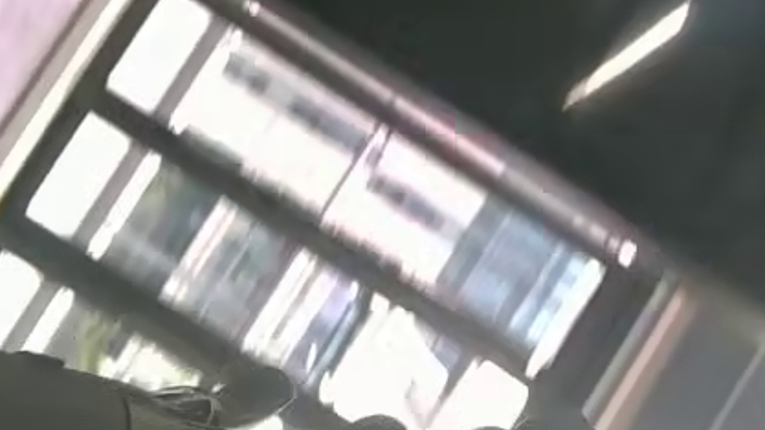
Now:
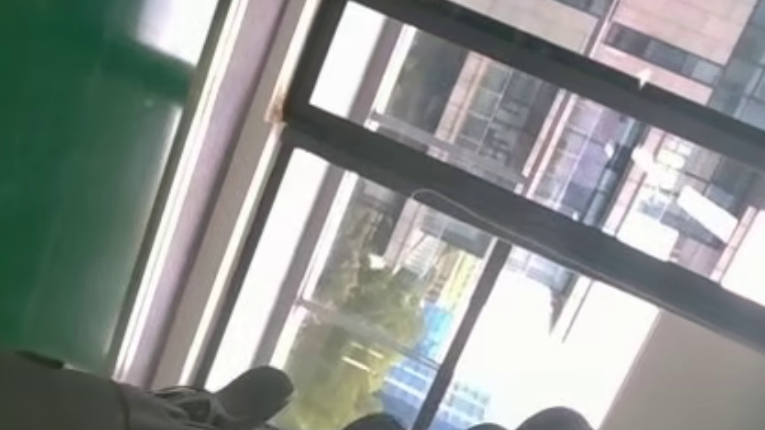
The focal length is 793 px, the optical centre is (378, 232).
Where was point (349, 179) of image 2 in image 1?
[65, 291]
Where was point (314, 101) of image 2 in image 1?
[31, 214]
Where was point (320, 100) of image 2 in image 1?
[38, 214]
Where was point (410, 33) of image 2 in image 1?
[154, 163]
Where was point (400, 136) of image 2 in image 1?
[128, 266]
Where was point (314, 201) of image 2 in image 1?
[15, 315]
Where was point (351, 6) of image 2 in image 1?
[91, 123]
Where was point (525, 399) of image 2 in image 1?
out of view
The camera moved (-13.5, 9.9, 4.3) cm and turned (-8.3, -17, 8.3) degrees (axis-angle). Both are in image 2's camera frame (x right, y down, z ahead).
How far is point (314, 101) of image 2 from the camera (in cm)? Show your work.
In image 1: (31, 214)
Lens distortion: small
With the camera's turn undone = (31, 214) rotated by (8.3, 17, -8.3) degrees = (276, 134)
Shift in x = 276 - 314 = -38 px
Pixels from centre = 276 - 378 = -102 px
Depth = (focal length × move right - pixels from centre × move ahead) / shift = (793 × (-13.5) - (-102) × 4.3) / (-38) = (-10705.5 - (-438.6)) / (-38) = -10266.9 / (-38) = 270.2 cm
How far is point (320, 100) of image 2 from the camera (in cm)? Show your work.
In image 1: (38, 214)
Lens distortion: small
With the camera's turn undone = (38, 214) rotated by (8.3, 17, -8.3) degrees = (282, 133)
Shift in x = 282 - 320 = -38 px
Pixels from centre = 282 - 378 = -96 px
Depth = (focal length × move right - pixels from centre × move ahead) / shift = (793 × (-13.5) - (-96) × 4.3) / (-38) = (-10705.5 - (-412.8)) / (-38) = -10292.7 / (-38) = 270.9 cm
